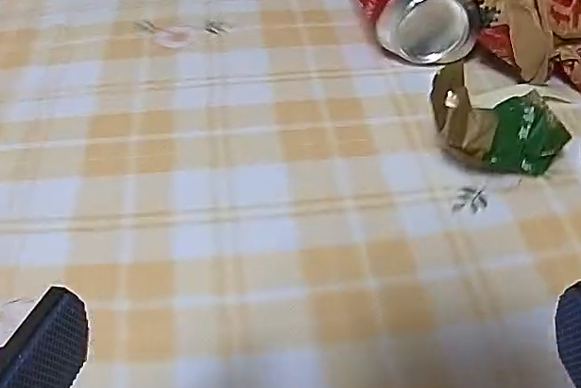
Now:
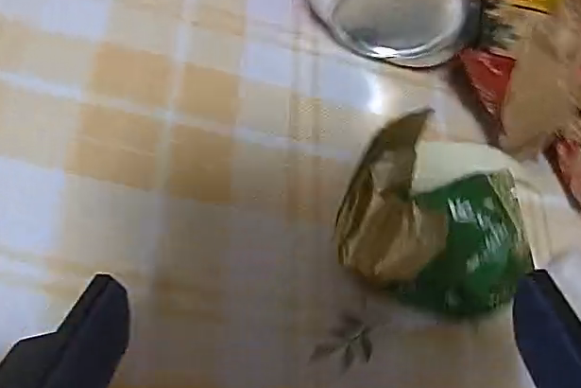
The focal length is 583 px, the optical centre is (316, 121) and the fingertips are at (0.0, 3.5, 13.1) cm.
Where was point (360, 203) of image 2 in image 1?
[441, 118]
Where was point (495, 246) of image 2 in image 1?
[533, 119]
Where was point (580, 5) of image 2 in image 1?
out of view
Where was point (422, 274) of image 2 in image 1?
[495, 144]
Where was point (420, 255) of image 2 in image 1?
[487, 130]
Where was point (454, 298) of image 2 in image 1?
[527, 164]
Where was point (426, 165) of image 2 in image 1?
[479, 100]
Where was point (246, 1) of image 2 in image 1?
[344, 60]
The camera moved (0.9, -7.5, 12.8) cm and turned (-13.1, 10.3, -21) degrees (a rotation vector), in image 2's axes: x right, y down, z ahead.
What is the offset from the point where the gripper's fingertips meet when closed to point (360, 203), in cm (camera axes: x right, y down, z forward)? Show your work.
Same point in image 1: (441, 118)
Lens distortion: small
Without the rotation = (441, 118) rotated by (13.1, -10.3, 21) degrees = (355, 13)
Shift in y = 13 − 203 = -190 px
Pixels from centre = 13 − 121 = -108 px
Depth = (focal length × move down − pixels from centre × move ahead) / shift = (583 × (-7.5) − (-108) × 12.8) / (-190) = (-4372.5 − (-1382.4)) / (-190) = -2990.1 / (-190) = 15.7 cm
Right of the camera = (x − centre x) × depth / focal length = (360 − 316) × 15.7 / 583 = 1.2 cm
Down from the camera = (y − centre y) × depth / focal length = (203 − 121) × 15.7 / 583 = 2.2 cm
Offset = (right, down, depth) − fingertips = (1.2, 2.2, 15.7) − (0.0, 3.5, 13.1) = (1.2, -1.3, 2.6) cm
Between the fingers? no
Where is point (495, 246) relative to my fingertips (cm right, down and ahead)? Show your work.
Same point in image 1: (533, 119)
Lens distortion: small
Without the rotation = (533, 119) rotated by (13.1, -10.3, 21) degrees = (434, 47)
Shift in y = 47 − 246 = -199 px
Pixels from centre = 47 − 121 = -74 px
Depth = (focal length × move down − pixels from centre × move ahead) / shift = (583 × (-7.5) − (-74) × 12.8) / (-199) = (-4372.5 − (-947.2)) / (-199) = -3425.3 / (-199) = 17.2 cm
Right of the camera ≈ 5.5 cm
Down from the camera ≈ 3.9 cm
Offset = (right, down, depth) − fingertips = (5.5, 3.9, 17.2) − (0.0, 3.5, 13.1) = (5.5, 0.4, 4.1) cm
Between the fingers? no
